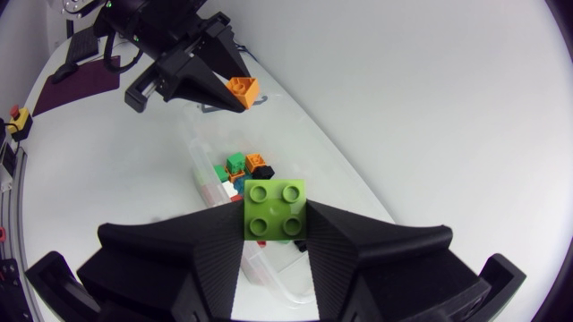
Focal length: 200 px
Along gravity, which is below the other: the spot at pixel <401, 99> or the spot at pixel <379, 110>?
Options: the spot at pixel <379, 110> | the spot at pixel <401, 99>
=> the spot at pixel <379, 110>
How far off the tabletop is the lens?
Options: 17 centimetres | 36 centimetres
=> 36 centimetres
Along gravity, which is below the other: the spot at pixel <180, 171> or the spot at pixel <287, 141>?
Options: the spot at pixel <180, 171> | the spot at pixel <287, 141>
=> the spot at pixel <180, 171>
